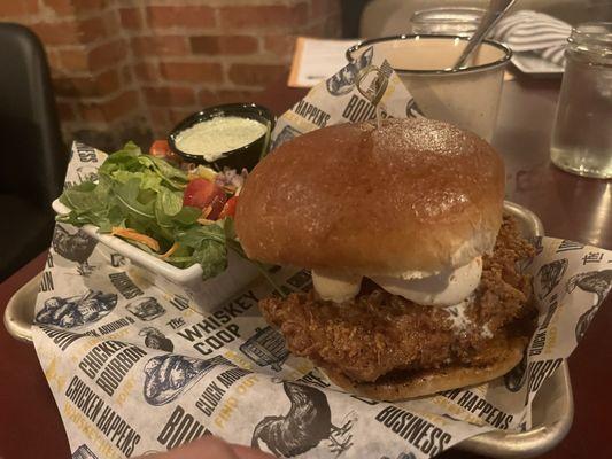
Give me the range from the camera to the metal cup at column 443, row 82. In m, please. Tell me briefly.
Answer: Measured from the camera, the metal cup at column 443, row 82 is 0.52 meters away.
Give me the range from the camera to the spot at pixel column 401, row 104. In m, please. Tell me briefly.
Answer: Measured from the camera, the spot at pixel column 401, row 104 is 0.52 meters away.
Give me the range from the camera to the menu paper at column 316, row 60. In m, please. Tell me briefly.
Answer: Measured from the camera, the menu paper at column 316, row 60 is 0.79 meters away.
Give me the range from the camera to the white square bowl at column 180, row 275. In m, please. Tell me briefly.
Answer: Measured from the camera, the white square bowl at column 180, row 275 is 0.46 meters away.
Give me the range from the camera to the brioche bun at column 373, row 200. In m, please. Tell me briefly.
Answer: Measured from the camera, the brioche bun at column 373, row 200 is 0.41 meters away.
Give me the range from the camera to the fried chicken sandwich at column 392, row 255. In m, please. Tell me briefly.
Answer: Measured from the camera, the fried chicken sandwich at column 392, row 255 is 0.40 meters away.
